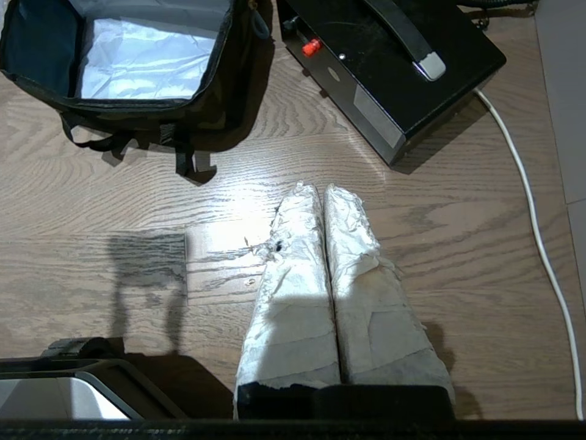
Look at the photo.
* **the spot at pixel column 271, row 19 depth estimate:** 67 centimeters
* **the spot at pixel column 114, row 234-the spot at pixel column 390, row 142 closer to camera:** the spot at pixel column 390, row 142
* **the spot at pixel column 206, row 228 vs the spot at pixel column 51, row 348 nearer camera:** the spot at pixel column 51, row 348
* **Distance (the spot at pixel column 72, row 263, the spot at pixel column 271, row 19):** 53 centimeters
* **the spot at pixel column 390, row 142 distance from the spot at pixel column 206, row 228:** 31 centimeters
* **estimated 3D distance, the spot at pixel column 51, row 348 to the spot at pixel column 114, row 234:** 20 centimeters
